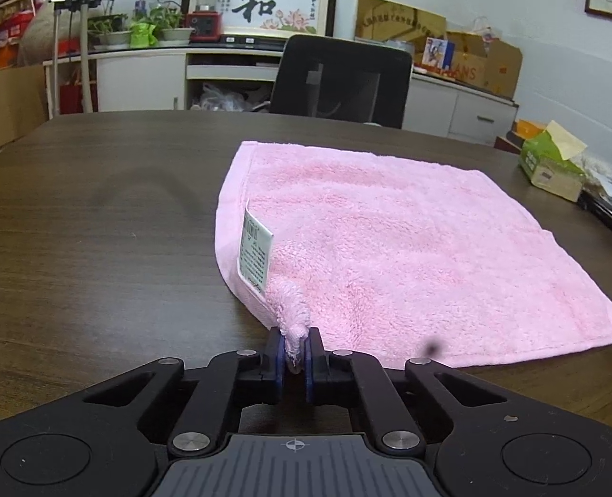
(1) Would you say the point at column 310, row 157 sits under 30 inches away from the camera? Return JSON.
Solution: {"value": true}
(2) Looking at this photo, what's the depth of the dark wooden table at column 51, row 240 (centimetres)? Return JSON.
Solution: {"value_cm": 21.2}
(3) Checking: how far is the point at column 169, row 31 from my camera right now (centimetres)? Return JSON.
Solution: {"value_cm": 131.7}
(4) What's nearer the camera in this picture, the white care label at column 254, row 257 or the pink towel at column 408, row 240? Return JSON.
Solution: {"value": "white care label"}
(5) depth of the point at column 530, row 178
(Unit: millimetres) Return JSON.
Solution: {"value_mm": 497}
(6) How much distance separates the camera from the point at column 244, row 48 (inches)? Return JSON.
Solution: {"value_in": 54.3}
